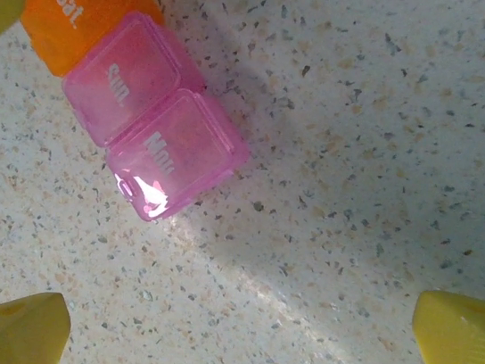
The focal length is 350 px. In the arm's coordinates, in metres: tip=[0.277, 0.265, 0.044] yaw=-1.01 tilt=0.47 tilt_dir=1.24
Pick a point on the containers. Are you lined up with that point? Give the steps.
Containers: at (149, 123)
Where the gripper would land: (268, 267)
Error right in the image ≈ -0.032 m
Error up in the image ≈ 0.051 m
Image right, in the arm's axes = (cos(yaw), sin(yaw)) = (cos(-1.01), sin(-1.01)) = (0.532, -0.847)
Image up, in the arm's axes = (-sin(yaw), cos(yaw)) = (0.847, 0.532)
Move = error right × image right + error up × image up = -0.032 × (0.532, -0.847) + 0.051 × (0.847, 0.532) = (0.026, 0.054) m
New position = tip + move = (0.277, 0.265) + (0.026, 0.054) = (0.303, 0.319) m
Distance to move = √(0.026² + 0.054²) = 0.060 m
Lined up (within 0.02 m)? 0.060 ≥ 0.02, so no
